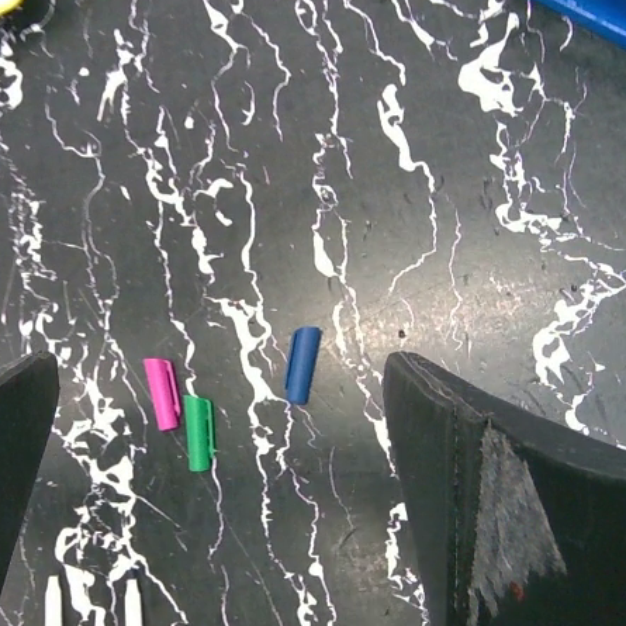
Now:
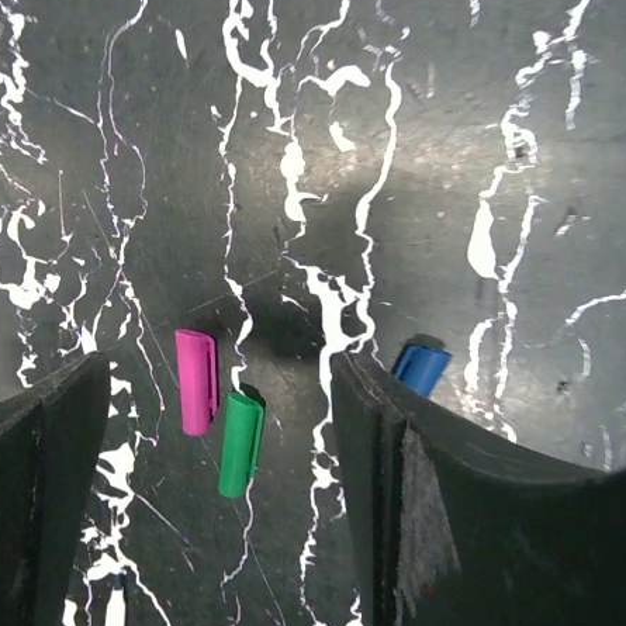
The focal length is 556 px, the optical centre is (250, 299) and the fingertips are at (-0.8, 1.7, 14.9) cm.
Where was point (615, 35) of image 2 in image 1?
[358, 125]
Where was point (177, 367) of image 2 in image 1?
[149, 388]
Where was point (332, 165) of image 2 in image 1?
[222, 235]
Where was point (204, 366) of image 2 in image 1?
[166, 380]
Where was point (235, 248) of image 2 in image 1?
[174, 300]
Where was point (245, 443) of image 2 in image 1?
[201, 429]
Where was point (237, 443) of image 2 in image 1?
[195, 429]
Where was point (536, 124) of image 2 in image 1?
[331, 181]
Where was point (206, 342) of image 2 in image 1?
[164, 363]
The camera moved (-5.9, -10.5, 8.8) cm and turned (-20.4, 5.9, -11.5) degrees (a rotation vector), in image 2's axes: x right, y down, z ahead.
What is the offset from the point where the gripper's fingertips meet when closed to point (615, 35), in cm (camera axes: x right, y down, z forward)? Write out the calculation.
In image 1: (358, 125)
Lens distortion: small
With the camera's turn undone = (358, 125) rotated by (20.4, -5.9, 11.5) degrees = (375, -97)
Shift in x = 375 - 615 = -240 px
Pixels from centre = 375 - 250 = 125 px
Depth = (focal length · move right - pixels from centre · move ahead) / shift = (556 · (-5.9) - 125 · 8.8) / (-240) = (-3280.4 - 1100) / (-240) = -4380.4 / (-240) = 18.3 cm
Right of the camera ≈ 12.3 cm
Down from the camera ≈ -8.8 cm
Offset = (right, down, depth) - fingertips = (12.3, -8.8, 18.3) - (-0.8, 1.7, 14.9) = (13.1, -10.5, 3.4) cm
Is that point where the fingertips would close? no
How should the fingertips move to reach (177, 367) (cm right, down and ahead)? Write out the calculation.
In image 1: (149, 388)
Lens distortion: small
With the camera's turn undone = (149, 388) rotated by (20.4, -5.9, 11.5) degrees = (90, 160)
Shift in y = 160 - 367 = -207 px
Pixels from centre = 160 - 299 = -139 px
Depth = (focal length · move down - pixels from centre · move ahead) / shift = (556 · (-10.5) - (-139) · 8.8) / (-207) = (-5838 - (-1223.2)) / (-207) = -4614.8 / (-207) = 22.3 cm
Right of the camera = (x - centre x) · depth / focal length = (177 - 250) · 22.3 / 556 = -2.9 cm
Down from the camera = (y - centre y) · depth / focal length = (367 - 299) · 22.3 / 556 = 2.7 cm
Offset = (right, down, depth) - fingertips = (-2.9, 2.7, 22.3) - (-0.8, 1.7, 14.9) = (-2.1, 1.0, 7.4) cm
Is that point where the fingertips would close? no
